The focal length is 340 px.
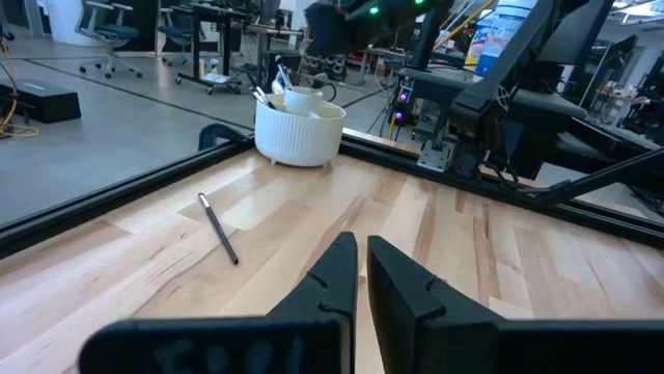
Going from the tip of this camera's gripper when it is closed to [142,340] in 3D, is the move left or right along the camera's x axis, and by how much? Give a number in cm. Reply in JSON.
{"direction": "left", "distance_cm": 3.1}

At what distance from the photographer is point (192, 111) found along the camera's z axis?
3.411 meters

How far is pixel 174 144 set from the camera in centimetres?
261.8

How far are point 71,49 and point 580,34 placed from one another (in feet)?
19.665

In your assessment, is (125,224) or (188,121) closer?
(125,224)

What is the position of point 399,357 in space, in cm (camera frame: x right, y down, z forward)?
(1.4, 3.6, 7.2)

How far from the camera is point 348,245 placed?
0.094 metres

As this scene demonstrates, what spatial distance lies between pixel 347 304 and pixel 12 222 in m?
0.368

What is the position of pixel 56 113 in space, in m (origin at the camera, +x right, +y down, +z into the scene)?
(-2.161, -0.591, 2.578)

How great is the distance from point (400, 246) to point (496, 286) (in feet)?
0.365

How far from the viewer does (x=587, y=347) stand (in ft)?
0.121

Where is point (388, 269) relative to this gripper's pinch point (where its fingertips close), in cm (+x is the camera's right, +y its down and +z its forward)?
(0.3, 0.0, -3.0)

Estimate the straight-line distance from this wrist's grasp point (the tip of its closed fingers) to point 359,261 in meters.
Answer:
0.258

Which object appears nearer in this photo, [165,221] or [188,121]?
[165,221]

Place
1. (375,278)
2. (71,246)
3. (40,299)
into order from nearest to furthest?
(375,278) < (40,299) < (71,246)

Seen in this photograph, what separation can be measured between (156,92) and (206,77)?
67.2cm

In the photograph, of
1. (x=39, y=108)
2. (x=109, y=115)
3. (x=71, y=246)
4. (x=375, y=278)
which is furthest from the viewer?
(x=109, y=115)

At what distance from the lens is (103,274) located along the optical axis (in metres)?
0.284

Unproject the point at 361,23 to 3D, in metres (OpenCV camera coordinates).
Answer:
(0.036, -0.224, 0.450)

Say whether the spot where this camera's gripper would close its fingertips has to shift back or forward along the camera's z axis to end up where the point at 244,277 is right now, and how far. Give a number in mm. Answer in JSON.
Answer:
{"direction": "forward", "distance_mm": 202}

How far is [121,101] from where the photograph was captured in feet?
10.831

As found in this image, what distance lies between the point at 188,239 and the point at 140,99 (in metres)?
3.747

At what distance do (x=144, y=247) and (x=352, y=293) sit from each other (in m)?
0.317

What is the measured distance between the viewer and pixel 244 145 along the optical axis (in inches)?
22.58

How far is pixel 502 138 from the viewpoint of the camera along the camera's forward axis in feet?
1.873

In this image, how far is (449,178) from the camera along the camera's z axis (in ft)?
1.963

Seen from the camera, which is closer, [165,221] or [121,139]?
[165,221]
